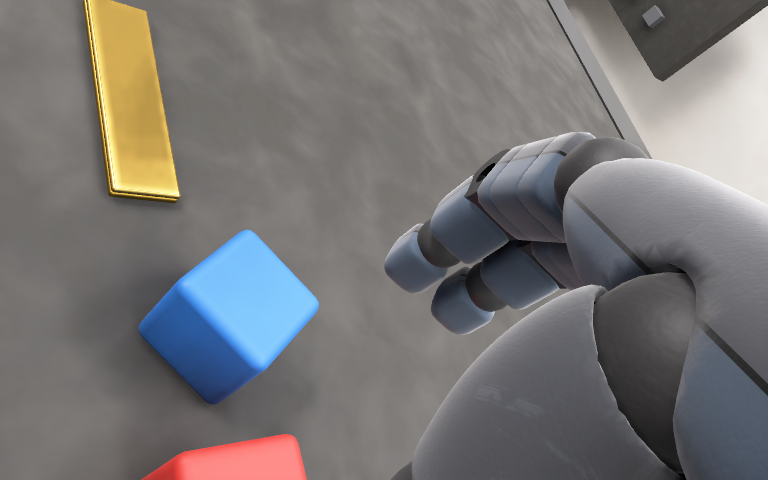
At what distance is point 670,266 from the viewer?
0.248ft

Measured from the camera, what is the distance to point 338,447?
309 millimetres

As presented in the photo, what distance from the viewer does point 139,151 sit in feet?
1.029

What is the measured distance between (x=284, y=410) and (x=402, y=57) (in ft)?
1.170

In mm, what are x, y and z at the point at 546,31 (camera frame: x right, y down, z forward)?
(220, -282, 843)

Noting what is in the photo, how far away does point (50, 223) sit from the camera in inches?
10.79

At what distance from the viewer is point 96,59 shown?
1.069 feet

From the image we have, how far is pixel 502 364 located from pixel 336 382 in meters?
0.262

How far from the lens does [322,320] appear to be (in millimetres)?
343

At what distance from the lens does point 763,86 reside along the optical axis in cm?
204.1

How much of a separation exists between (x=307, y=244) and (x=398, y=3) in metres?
0.336

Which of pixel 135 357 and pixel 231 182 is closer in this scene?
pixel 135 357

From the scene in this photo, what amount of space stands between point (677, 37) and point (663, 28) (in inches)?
2.45

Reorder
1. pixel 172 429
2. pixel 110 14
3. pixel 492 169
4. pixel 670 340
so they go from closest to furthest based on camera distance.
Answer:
pixel 670 340 < pixel 492 169 < pixel 172 429 < pixel 110 14

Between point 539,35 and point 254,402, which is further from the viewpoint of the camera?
point 539,35

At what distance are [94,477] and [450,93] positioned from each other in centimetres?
44.2

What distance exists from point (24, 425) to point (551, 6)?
34.99 inches

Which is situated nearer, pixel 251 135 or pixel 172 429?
pixel 172 429

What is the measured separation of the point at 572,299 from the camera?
7.6cm

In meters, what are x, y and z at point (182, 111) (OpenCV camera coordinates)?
(-0.115, -0.074, 0.356)

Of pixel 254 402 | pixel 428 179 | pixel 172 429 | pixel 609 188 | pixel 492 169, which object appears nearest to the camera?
pixel 609 188

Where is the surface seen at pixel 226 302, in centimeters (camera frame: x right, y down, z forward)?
(-6.3, 2.5, 25.0)

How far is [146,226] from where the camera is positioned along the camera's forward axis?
30.4 cm
